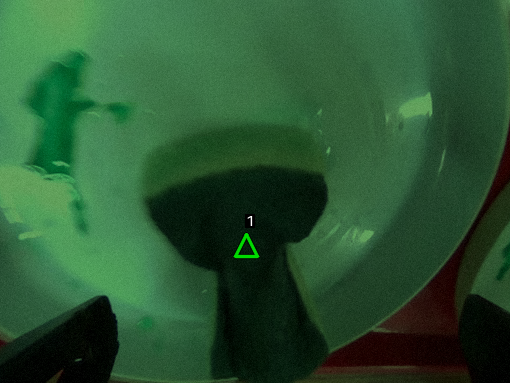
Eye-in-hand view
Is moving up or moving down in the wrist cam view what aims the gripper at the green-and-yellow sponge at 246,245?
up
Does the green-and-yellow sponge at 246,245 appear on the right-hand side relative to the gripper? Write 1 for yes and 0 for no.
0
